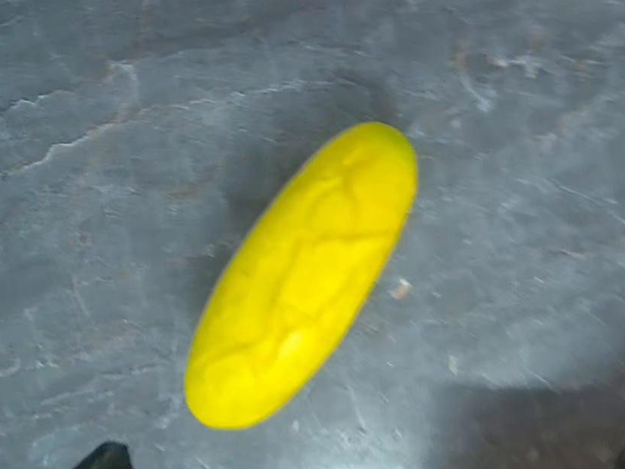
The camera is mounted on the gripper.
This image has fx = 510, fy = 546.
the spot at pixel (131, 326) depth estimate: 23.6 cm.
the spot at pixel (493, 86) depth estimate: 21.4 cm.
distance from the spot at pixel (493, 86) to the spot at pixel (520, 70): 1.4 cm.
straight-line distance the spot at pixel (131, 326) to the spot at pixel (195, 374): 5.4 cm.
the spot at pixel (514, 166) distance from lens: 21.8 cm.
depth reading for the spot at pixel (195, 374): 19.7 cm.
